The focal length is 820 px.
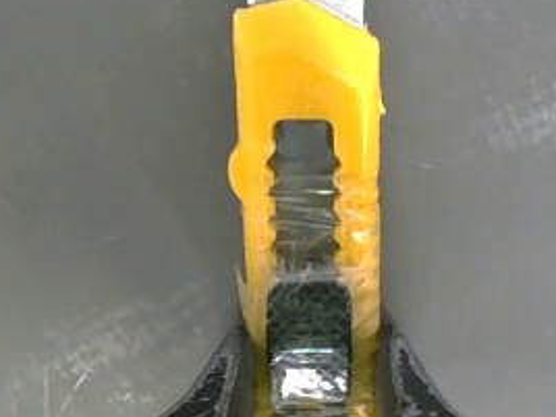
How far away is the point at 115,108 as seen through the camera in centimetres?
13.8

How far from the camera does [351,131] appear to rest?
128mm

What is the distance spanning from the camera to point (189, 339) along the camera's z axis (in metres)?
0.15

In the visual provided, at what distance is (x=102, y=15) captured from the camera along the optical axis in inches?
5.27

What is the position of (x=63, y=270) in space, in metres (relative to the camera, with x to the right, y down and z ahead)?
(-0.038, 0.011, 0.148)

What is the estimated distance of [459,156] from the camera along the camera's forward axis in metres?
0.14

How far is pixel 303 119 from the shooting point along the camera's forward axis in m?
0.13

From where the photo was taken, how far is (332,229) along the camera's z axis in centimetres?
13.3

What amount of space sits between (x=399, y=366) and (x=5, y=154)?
0.249ft

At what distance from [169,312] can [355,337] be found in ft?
0.11

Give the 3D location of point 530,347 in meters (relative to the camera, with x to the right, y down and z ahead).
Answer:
(0.046, 0.025, 0.145)

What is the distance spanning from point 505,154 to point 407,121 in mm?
17

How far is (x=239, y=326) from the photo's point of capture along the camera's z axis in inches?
5.78

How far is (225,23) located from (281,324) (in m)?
0.05

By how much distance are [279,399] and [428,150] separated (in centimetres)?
4.9

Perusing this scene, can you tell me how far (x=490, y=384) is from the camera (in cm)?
14.7

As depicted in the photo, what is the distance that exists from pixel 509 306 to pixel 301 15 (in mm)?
63

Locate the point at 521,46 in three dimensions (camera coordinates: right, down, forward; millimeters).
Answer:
(39, -26, 129)
